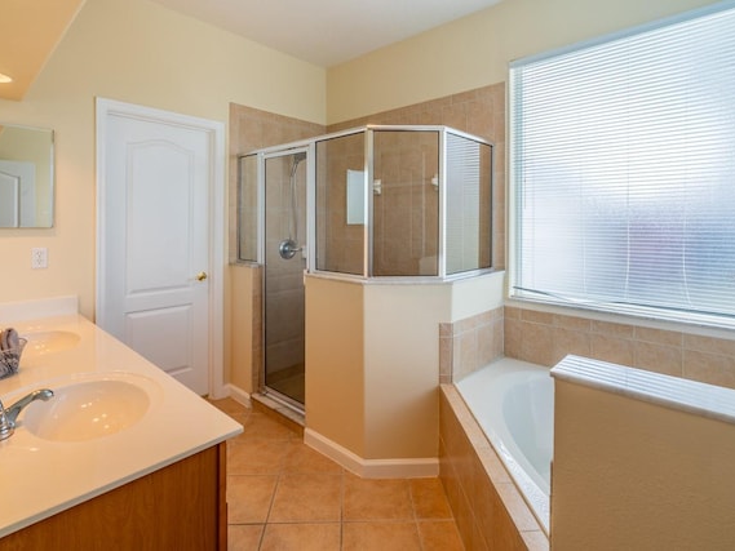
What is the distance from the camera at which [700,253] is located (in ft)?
6.17

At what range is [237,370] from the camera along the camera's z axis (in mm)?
3026

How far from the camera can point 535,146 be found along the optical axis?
240 centimetres

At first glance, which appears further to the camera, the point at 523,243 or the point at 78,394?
the point at 523,243

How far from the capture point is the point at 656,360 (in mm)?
1998

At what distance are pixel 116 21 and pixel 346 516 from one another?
3015mm

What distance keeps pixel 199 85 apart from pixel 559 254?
261 centimetres

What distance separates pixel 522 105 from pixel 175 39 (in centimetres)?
228

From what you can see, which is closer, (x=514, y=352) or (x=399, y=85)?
(x=514, y=352)

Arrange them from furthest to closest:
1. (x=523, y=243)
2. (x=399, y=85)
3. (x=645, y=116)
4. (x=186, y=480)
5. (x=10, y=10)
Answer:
(x=399, y=85) > (x=523, y=243) > (x=645, y=116) > (x=10, y=10) > (x=186, y=480)

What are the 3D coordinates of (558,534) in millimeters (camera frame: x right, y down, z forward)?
(390, 529, 814)

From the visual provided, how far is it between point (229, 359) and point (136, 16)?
91.9 inches

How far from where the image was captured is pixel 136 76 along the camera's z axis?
8.17ft

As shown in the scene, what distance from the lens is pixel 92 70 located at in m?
2.32

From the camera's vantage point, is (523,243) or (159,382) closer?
(159,382)

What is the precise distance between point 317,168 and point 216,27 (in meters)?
1.38

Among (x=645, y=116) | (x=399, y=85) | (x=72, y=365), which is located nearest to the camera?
(x=72, y=365)

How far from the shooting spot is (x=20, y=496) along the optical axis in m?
0.75

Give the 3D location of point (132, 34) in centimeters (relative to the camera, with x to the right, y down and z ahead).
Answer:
(-143, -147, 246)

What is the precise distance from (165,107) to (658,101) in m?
2.83

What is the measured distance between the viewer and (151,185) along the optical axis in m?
2.63

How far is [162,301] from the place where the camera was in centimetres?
272

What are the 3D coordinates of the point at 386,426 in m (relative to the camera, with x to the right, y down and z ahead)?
(0.10, 0.79, 2.10)
